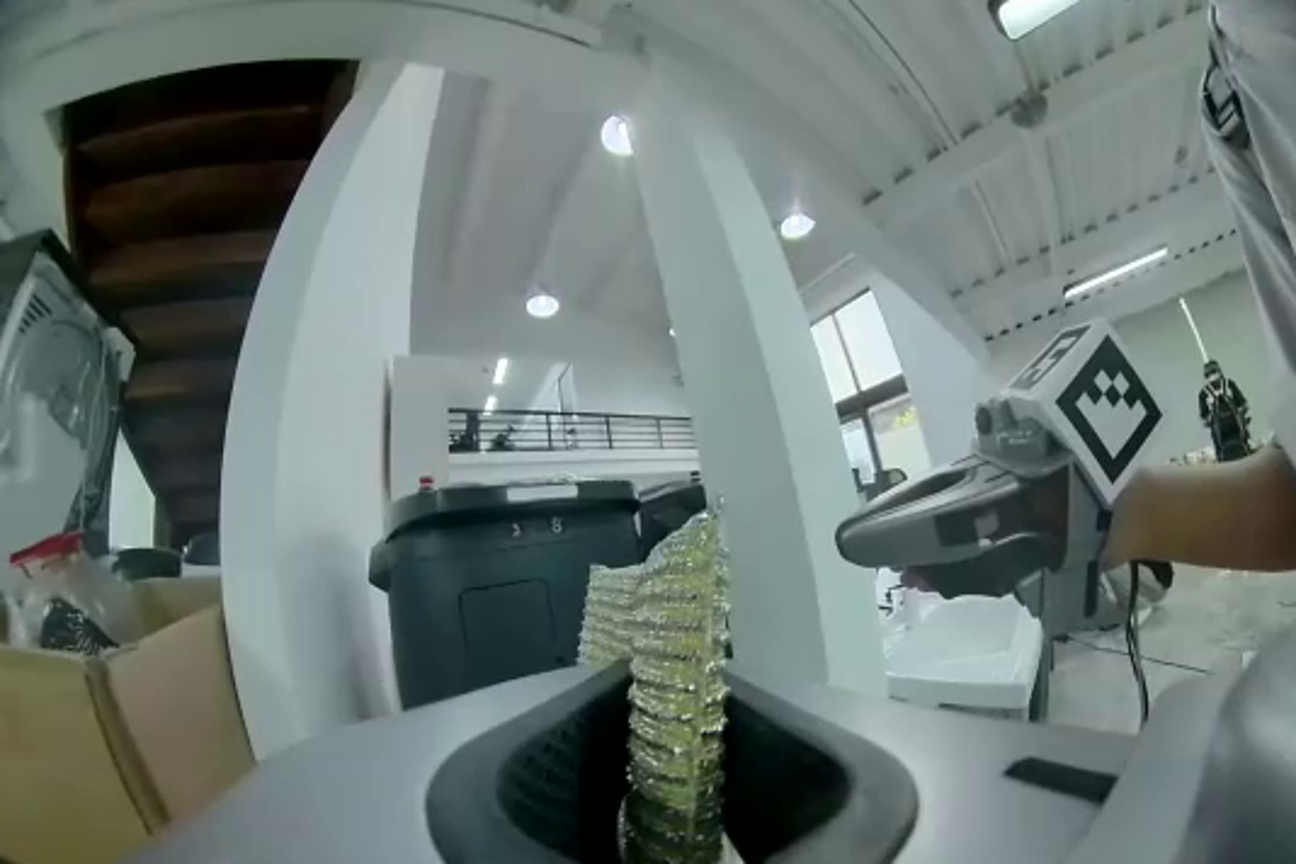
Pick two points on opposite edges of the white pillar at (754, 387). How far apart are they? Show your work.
True size ~ 28.9 cm
Edge pixels: (691, 401), (822, 374)
Size in pixels = sqrt((822 - 691)**2 + (401 - 374)**2) = 134 px
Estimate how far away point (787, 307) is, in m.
0.742
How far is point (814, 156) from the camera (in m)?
1.506
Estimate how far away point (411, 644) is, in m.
0.539
